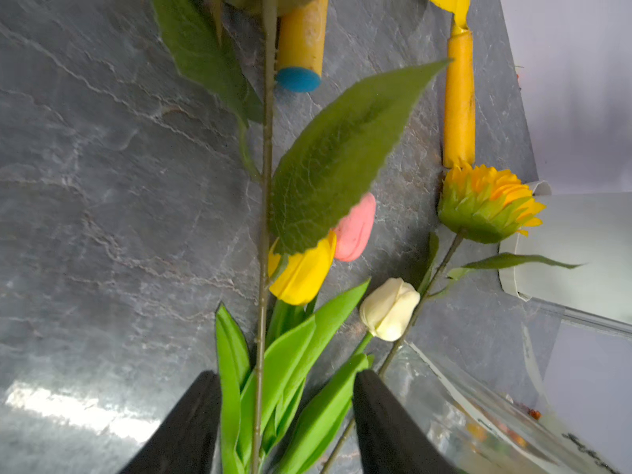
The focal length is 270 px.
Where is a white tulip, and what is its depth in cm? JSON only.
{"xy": [386, 310], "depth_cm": 19.0}
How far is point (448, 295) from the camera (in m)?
0.30
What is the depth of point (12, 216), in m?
0.10
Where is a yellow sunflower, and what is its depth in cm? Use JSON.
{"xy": [489, 204], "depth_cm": 21.9}
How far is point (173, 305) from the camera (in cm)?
13.6
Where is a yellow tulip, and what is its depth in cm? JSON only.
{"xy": [296, 287], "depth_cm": 13.7}
